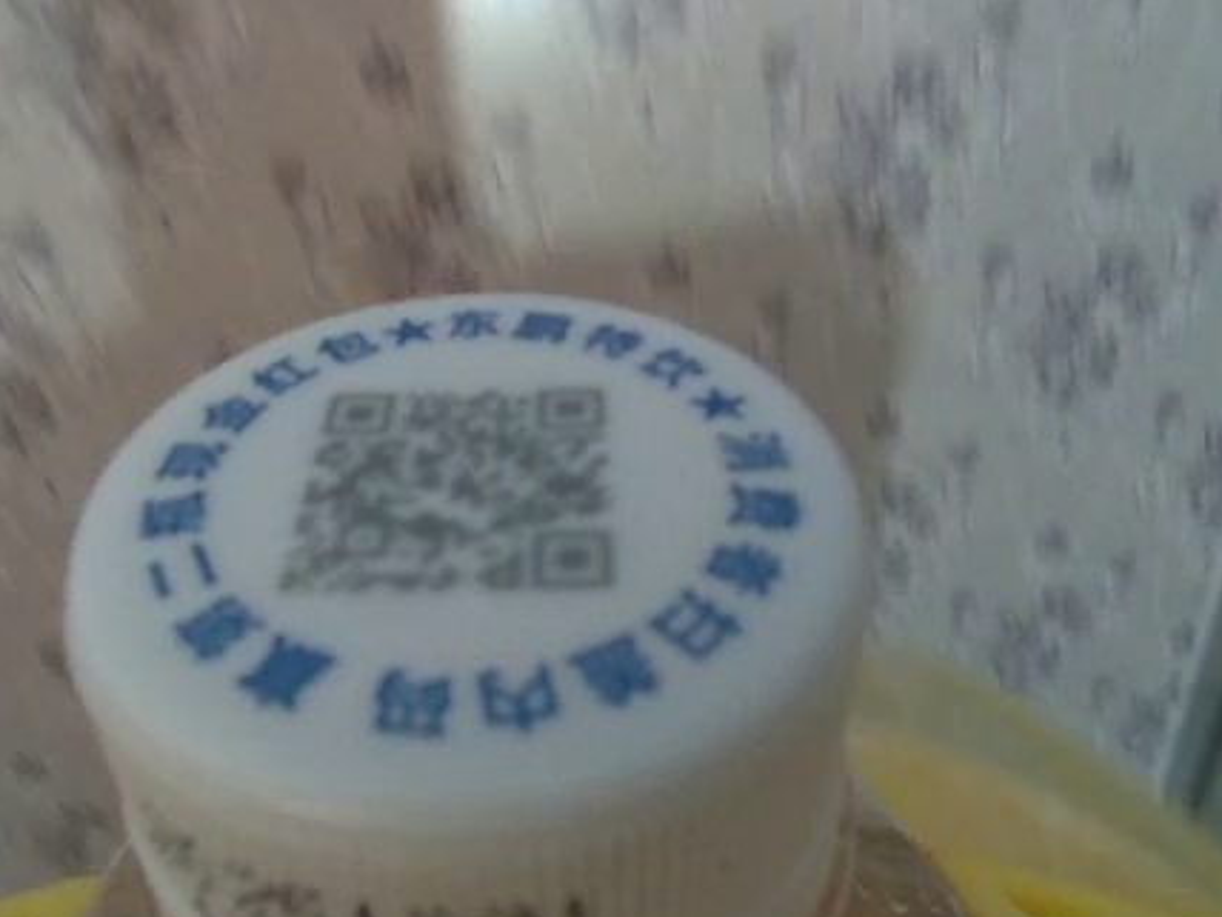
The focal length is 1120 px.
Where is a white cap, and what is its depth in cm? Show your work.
Pixel: (469, 592)
Edges: (76, 670), (839, 729)
Size in the image = √((839 − 76)² + (729 − 670)²) = 765 px
True size ≈ 4.1 cm
Depth = focal length × true size / size in the image = 1120 × 4.1 / 765 = 6.0 cm
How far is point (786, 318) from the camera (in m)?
0.30
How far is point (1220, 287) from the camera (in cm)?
30.7
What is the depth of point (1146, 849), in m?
0.19
